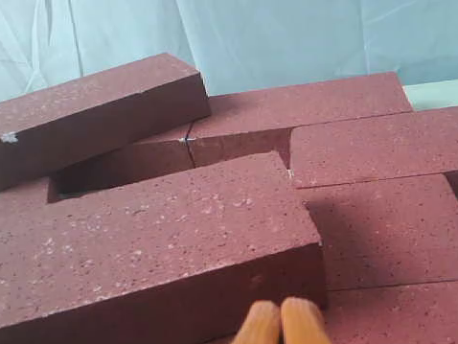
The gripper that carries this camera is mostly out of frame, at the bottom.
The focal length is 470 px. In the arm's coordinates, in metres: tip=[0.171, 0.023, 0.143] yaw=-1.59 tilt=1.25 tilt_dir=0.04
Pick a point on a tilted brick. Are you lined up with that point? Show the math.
Tilted brick: at (144, 260)
Spot straight below the gripper: below the image
Gap right in the image ≈ -0.091 m
Gap up in the image ≈ 0.113 m
Image right, in the arm's axes = (cos(yaw), sin(yaw)) = (cos(-1.59), sin(-1.59)) = (-0.019, -1.000)
Image up, in the arm's axes = (-sin(yaw), cos(yaw)) = (1.000, -0.019)
Move = gap right × image right + gap up × image up = -0.091 × (-0.019, -1.000) + 0.113 × (1.000, -0.019) = (0.115, 0.089) m
Goal = tip + move = (0.171, 0.023) + (0.115, 0.089) = (0.286, 0.112) m
Length of the move = √(0.115² + 0.089²) = 0.145 m
Lined up (within 0.02 m)? 0.145 ≥ 0.02, so no
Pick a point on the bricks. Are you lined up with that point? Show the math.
Bricks: at (392, 231)
Spot straight below the gripper: below the image
Gap right in the image ≈ 0.055 m
Gap up in the image ≈ 0.174 m
Image right, in the arm's axes = (cos(yaw), sin(yaw)) = (cos(-1.59), sin(-1.59)) = (-0.019, -1.000)
Image up, in the arm's axes = (-sin(yaw), cos(yaw)) = (1.000, -0.019)
Move = gap right × image right + gap up × image up = 0.055 × (-0.019, -1.000) + 0.174 × (1.000, -0.019) = (0.173, -0.058) m
Goal = tip + move = (0.171, 0.023) + (0.173, -0.058) = (0.344, -0.035) m
Length of the move = √(0.173² + (-0.058)²) = 0.182 m
Lined up (within 0.02 m)? 0.182 ≥ 0.02, so no
